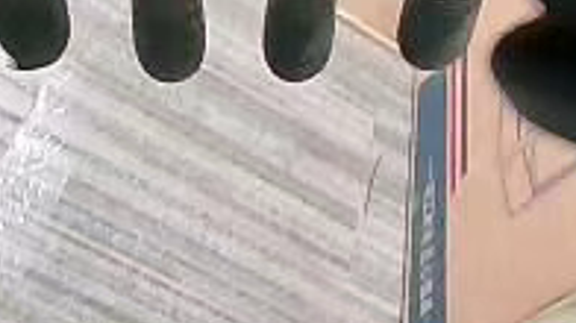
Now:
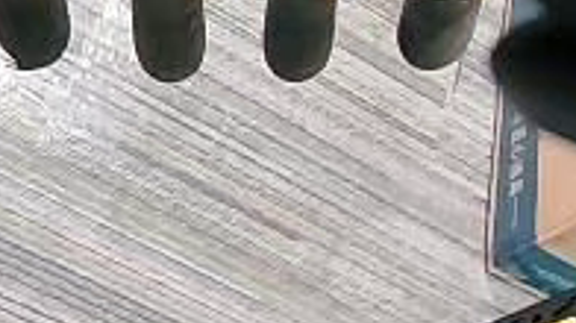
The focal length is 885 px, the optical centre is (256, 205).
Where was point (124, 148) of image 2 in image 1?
[32, 275]
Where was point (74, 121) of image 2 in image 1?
out of view
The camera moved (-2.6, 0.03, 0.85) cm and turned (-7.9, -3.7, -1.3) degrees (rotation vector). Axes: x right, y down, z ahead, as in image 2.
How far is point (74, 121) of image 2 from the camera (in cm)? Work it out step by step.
In image 1: out of view, so can't triangulate
Depth ≈ 68.3 cm
